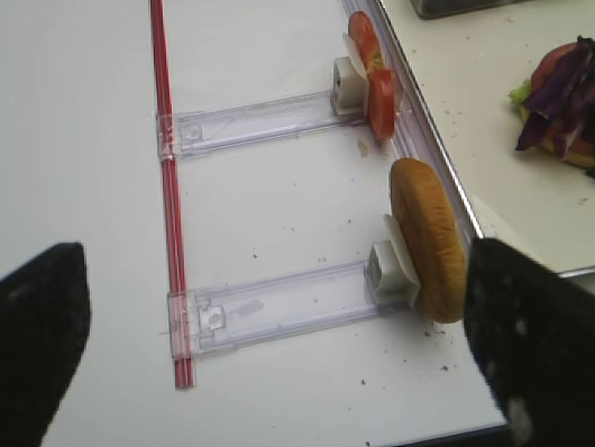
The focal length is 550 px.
Straight-line range from the fingertips to the tray stand tomato slices near (374, 88): 0.253 m.
